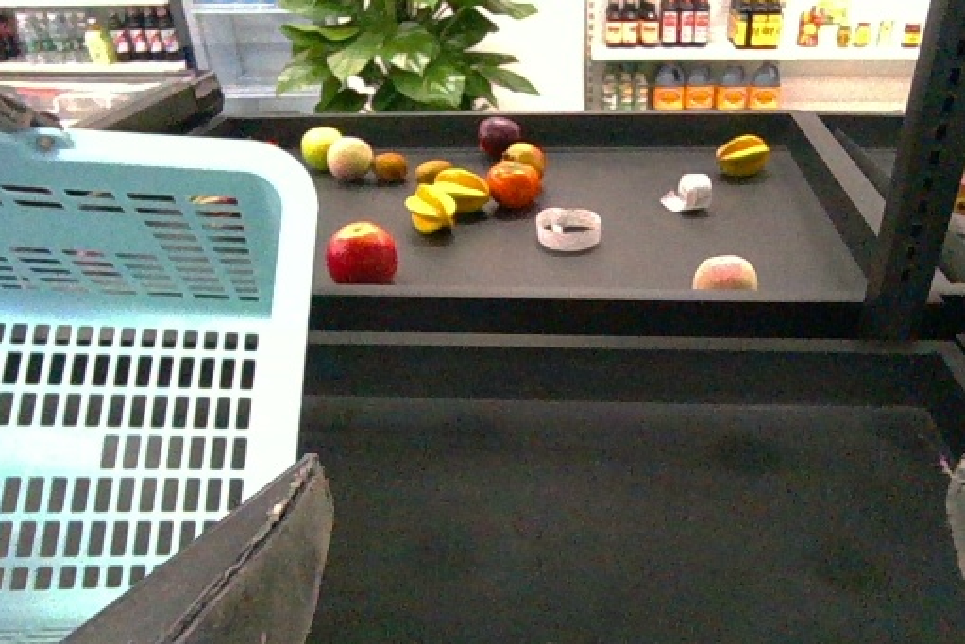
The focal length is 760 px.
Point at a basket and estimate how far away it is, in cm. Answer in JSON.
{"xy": [135, 276], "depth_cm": 45.0}
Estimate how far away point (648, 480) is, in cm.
71.8
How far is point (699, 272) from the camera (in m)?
0.97
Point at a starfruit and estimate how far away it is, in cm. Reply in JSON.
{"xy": [743, 157], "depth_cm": 129.2}
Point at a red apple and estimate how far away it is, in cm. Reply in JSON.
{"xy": [499, 133], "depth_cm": 138.2}
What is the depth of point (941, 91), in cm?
66.6
